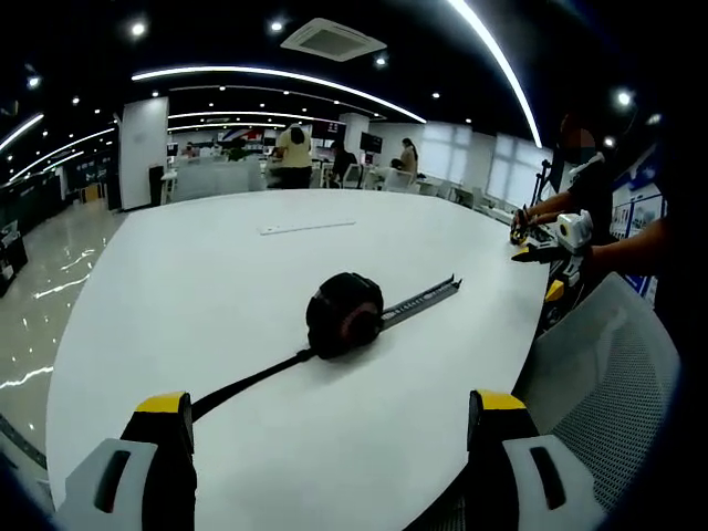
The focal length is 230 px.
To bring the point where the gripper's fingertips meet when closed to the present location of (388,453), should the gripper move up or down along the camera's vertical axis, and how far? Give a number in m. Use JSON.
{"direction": "down", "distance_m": 0.089}

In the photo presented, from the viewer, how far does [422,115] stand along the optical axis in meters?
5.011

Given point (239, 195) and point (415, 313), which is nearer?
point (415, 313)

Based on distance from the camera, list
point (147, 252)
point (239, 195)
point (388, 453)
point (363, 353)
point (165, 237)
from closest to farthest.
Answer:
point (388, 453), point (363, 353), point (147, 252), point (165, 237), point (239, 195)

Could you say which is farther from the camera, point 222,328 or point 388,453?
point 222,328

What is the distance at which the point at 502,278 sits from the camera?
51.8cm

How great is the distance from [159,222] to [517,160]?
20.743 feet

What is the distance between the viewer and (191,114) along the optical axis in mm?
4283

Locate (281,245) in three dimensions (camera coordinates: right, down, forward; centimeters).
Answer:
(-13.3, -7.6, 49.7)

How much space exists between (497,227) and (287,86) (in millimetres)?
5410

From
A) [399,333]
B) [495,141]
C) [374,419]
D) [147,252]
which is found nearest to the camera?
[374,419]

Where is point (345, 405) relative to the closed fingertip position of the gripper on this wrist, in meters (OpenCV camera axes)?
(-0.001, 0.059, 0.083)

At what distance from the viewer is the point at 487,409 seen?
0.244 ft

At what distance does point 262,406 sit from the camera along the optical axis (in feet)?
0.604

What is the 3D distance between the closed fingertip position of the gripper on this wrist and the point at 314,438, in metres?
0.094

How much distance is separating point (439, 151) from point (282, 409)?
6944mm

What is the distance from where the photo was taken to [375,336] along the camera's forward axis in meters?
0.278

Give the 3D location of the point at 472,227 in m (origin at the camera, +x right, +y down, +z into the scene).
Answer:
(0.640, -0.259, 1.010)

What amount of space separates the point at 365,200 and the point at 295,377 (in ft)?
3.273

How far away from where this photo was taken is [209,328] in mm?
257

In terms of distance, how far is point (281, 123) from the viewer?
5679 mm

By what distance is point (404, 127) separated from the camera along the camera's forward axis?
19.417 ft

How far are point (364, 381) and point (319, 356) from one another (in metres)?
0.056

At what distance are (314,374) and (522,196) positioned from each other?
601.8 centimetres

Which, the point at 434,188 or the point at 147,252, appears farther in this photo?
the point at 434,188

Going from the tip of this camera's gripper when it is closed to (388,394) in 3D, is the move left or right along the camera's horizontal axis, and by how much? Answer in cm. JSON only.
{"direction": "right", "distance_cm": 4.3}

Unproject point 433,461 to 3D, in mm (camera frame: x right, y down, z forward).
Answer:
(79, 158, 148)
